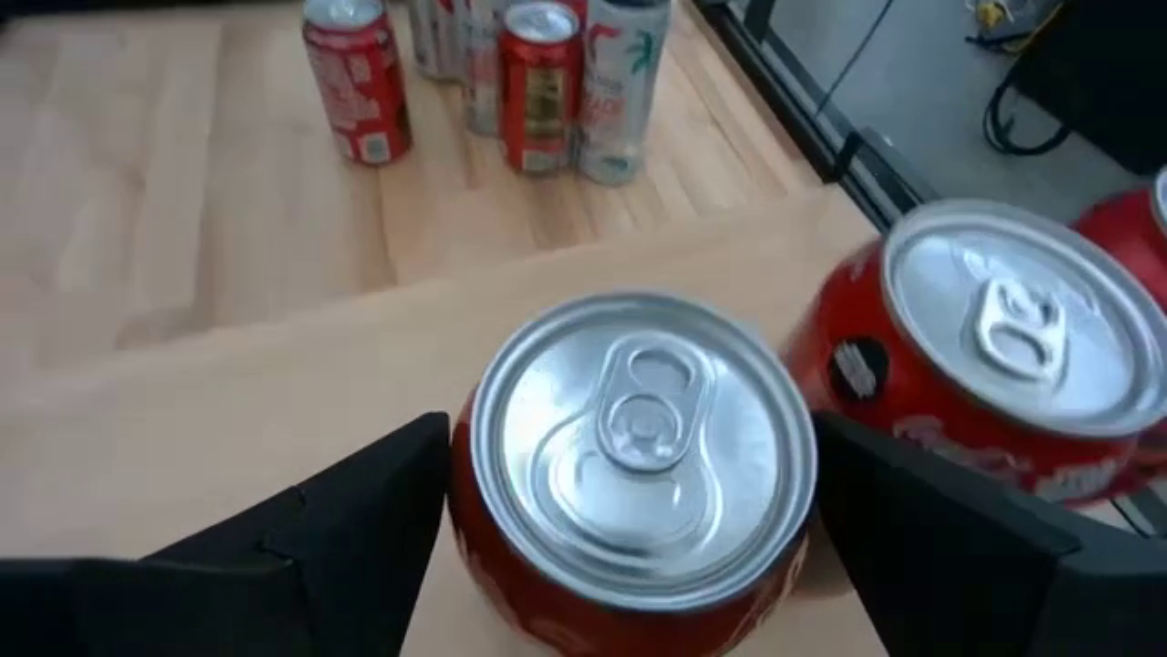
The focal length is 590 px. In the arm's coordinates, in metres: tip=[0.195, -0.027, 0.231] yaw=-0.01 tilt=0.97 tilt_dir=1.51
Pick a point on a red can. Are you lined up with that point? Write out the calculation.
Red can: at (637, 457)
Where the gripper would land if lowered straight down: (636, 434)
Offset right in the image ≈ -0.003 m
Offset up in the image ≈ -0.011 m
Image right, in the arm's axes = (cos(yaw), sin(yaw)) = (cos(-0.01), sin(-0.01)) = (1.000, -0.010)
Image up, in the arm's axes = (-sin(yaw), cos(yaw)) = (0.010, 1.000)
Move = offset right · image right + offset up · image up = -0.003 · (1.000, -0.010) + (-0.011) · (0.010, 1.000) = (-0.003, -0.011) m
Target = tip + move = (0.195, -0.027) + (-0.003, -0.011) = (0.192, -0.038) m
Distance to move = √((-0.003)² + (-0.011)²) = 0.011 m
Lined up (within 0.02 m)? 0.011 < 0.02, so yes
